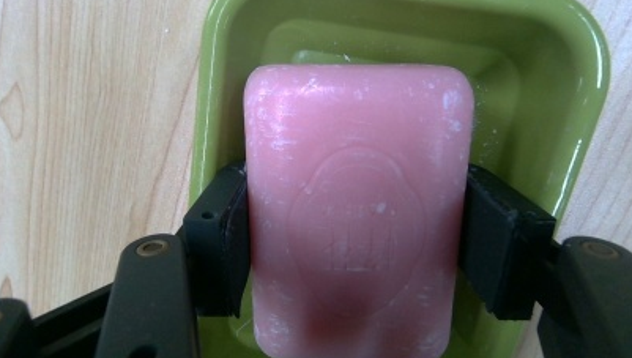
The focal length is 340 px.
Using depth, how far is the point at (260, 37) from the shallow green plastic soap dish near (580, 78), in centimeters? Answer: 8.4
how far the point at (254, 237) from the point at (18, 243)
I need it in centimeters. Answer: 12.7
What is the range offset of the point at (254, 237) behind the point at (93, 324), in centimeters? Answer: 2.2
